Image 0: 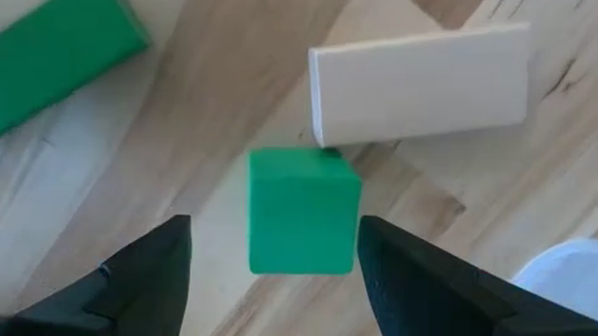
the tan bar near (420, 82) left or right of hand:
right
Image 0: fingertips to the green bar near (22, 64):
3.5 inches
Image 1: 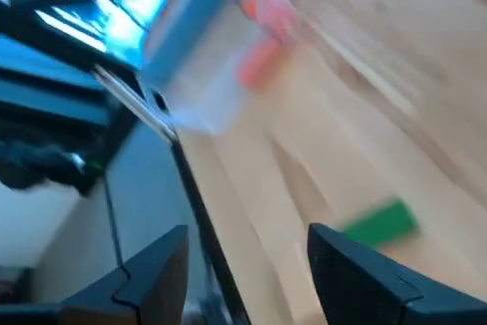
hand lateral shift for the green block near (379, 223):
right 4.3 inches
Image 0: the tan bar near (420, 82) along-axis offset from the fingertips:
1.2 inches
